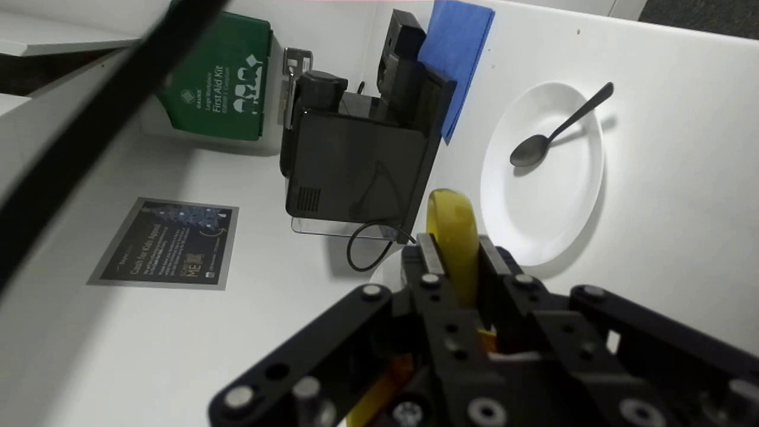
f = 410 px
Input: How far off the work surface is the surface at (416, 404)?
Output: 25.1 cm
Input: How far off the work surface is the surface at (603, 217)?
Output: 0.0 cm
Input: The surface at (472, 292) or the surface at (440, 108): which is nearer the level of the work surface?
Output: the surface at (440, 108)
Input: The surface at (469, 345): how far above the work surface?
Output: 23.7 cm
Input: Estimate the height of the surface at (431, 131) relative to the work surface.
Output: 1.8 cm
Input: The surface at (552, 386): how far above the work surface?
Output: 22.2 cm
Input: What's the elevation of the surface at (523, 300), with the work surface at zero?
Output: 21.0 cm
